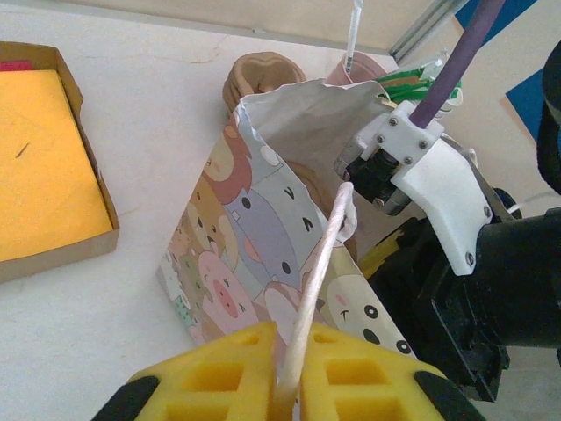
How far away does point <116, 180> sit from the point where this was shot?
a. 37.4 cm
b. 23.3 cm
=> a.
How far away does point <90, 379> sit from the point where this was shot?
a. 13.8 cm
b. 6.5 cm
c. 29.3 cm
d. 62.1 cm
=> c.
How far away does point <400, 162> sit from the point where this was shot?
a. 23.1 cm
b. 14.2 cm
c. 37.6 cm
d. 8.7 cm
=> b.
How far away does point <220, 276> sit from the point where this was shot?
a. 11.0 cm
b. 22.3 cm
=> b.
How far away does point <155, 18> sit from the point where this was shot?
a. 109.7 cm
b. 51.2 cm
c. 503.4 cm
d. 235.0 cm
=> b.
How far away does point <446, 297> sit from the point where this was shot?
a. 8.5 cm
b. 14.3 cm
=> b.
